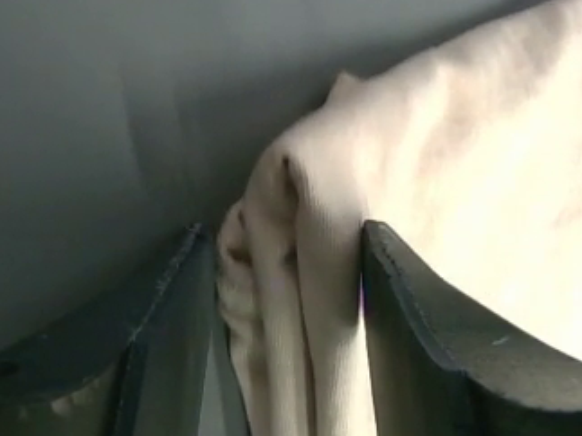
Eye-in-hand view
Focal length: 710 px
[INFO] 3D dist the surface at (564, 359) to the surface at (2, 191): 8.8 cm
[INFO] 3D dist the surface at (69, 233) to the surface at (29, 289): 1.2 cm
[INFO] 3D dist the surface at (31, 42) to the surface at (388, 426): 8.4 cm
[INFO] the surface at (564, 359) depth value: 8.0 cm
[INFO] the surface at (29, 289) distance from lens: 12.3 cm
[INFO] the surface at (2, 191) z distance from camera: 11.6 cm
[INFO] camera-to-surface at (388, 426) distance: 11.0 cm
